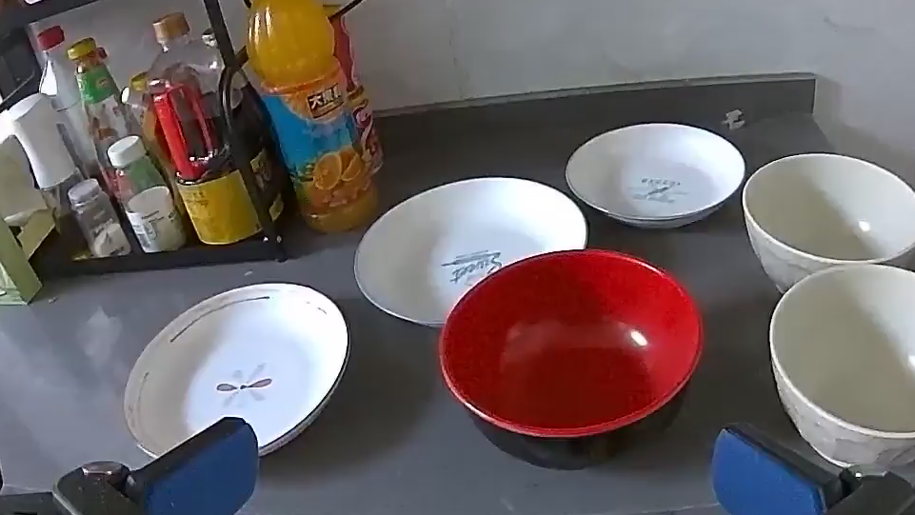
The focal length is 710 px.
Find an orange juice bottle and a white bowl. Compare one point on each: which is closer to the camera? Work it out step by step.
Orange juice bottle: pixel (291, 45), depth: about 61.7 cm
White bowl: pixel (879, 354), depth: about 45.6 cm
Compare the depths: 45.6 < 61.7
Closer to the camera: white bowl
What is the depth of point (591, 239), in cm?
66.3
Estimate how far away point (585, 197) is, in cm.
67.6
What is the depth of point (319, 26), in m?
0.63
